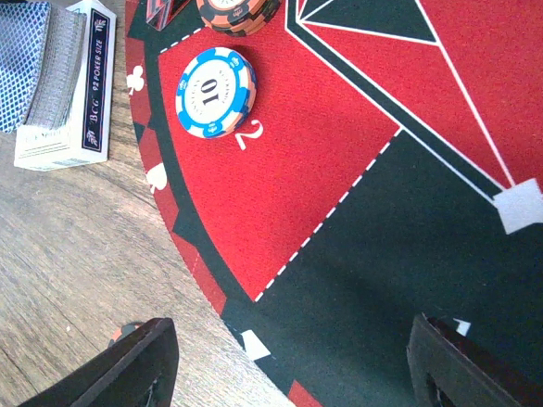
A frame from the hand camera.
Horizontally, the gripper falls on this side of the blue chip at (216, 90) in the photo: right
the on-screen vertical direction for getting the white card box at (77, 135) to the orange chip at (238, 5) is up
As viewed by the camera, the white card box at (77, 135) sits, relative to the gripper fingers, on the left.
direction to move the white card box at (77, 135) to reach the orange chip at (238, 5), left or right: right
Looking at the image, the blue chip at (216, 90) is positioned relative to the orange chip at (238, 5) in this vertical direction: down.
